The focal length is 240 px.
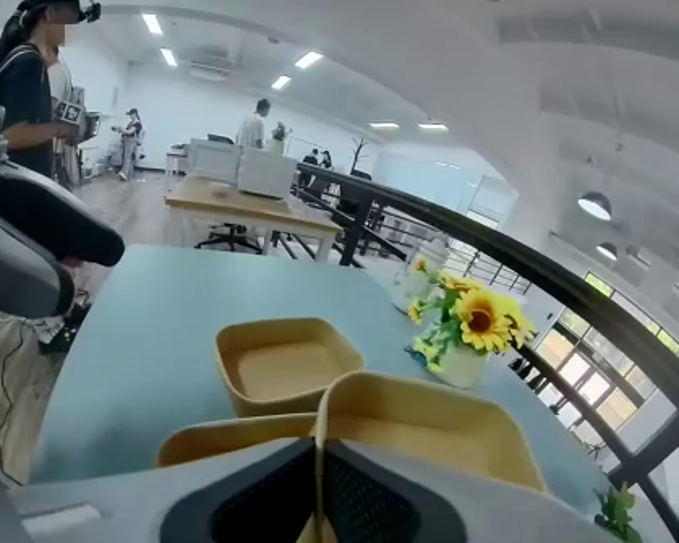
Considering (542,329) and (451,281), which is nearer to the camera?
(451,281)

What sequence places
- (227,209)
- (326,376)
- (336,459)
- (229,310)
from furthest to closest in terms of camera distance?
(227,209) > (229,310) > (326,376) > (336,459)

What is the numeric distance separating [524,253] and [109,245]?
79.9cm

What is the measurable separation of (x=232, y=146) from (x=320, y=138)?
470.7cm

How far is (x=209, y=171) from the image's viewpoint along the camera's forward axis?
1533mm

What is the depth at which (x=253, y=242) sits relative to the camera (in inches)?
98.54

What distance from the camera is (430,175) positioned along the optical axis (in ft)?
18.089

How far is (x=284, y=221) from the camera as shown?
3.584ft

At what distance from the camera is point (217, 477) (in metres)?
0.054

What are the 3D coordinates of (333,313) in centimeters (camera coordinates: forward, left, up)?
(45.4, 1.2, -7.9)

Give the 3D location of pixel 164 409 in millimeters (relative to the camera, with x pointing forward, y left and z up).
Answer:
(177, 170, -127)

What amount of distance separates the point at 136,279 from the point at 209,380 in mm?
255

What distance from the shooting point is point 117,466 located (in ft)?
0.366

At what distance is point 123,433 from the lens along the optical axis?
0.138 m

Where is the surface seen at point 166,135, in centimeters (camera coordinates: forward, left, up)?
(438.5, 363.6, 311.2)

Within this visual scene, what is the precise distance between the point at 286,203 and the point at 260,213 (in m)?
0.397

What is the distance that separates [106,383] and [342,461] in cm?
26.3

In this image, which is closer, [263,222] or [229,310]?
[229,310]

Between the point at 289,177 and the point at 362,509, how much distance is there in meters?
1.522

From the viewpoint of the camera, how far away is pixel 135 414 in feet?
0.523

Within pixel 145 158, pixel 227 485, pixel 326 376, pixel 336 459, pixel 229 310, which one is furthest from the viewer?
pixel 145 158

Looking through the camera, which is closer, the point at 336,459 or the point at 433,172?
the point at 336,459

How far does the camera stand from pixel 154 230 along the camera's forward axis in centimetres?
235.2
